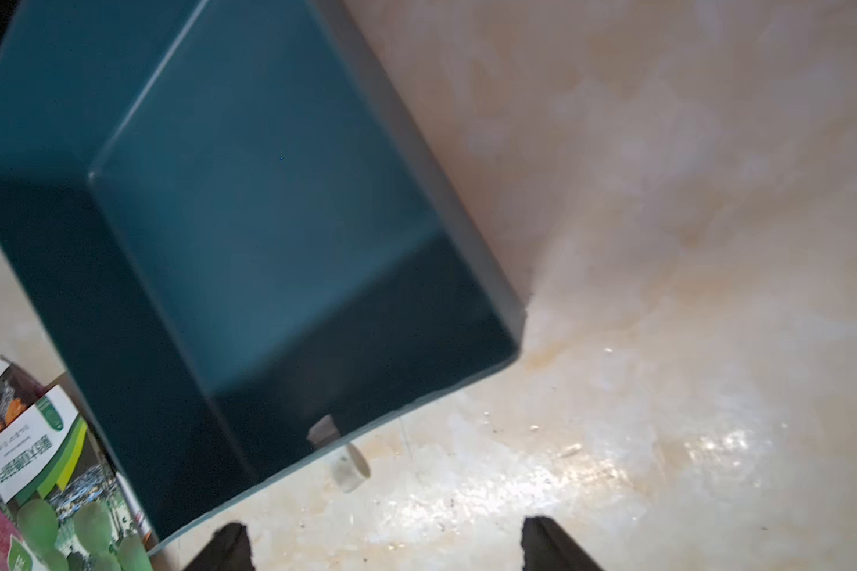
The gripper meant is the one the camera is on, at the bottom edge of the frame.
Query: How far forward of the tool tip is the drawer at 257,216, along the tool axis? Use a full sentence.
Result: Counting only the direction the gripper points, the drawer at 257,216 is ahead of the jaw tips by 135mm.
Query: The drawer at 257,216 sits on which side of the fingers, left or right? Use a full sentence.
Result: To center on the drawer at 257,216, the arm must translate left.
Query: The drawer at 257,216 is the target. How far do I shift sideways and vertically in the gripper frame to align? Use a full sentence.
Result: The sideways and vertical offset from the gripper's axis to the drawer at 257,216 is 64mm to the left and 48mm up.
